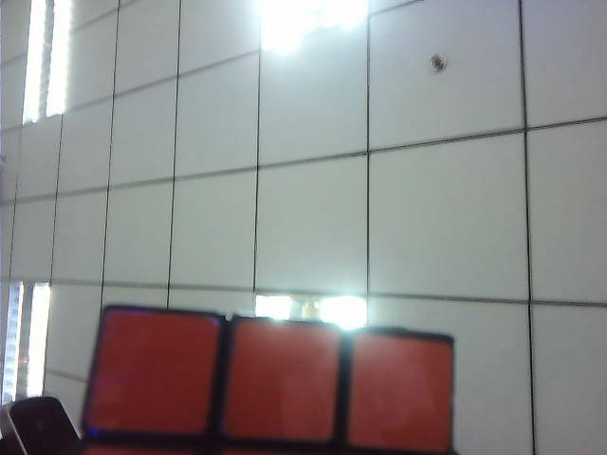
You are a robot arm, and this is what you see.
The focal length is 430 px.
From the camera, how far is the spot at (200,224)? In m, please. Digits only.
2.20
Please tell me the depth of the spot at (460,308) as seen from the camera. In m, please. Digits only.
1.51
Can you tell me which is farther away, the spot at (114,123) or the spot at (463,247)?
spot at (114,123)
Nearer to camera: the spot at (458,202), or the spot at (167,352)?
spot at (167,352)
